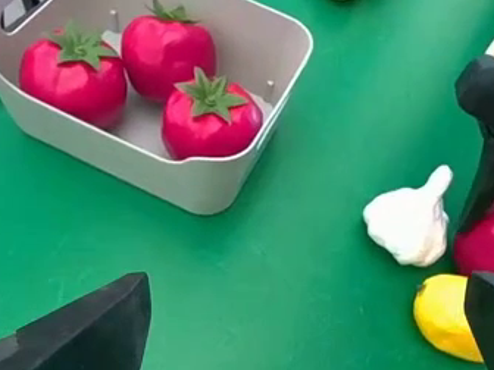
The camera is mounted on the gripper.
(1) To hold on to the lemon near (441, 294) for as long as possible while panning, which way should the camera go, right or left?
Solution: Right.
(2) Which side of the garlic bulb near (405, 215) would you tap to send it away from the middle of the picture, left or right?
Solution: Left.
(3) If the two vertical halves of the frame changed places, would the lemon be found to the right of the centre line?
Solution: No.
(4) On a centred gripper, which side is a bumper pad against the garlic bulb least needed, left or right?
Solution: Left.
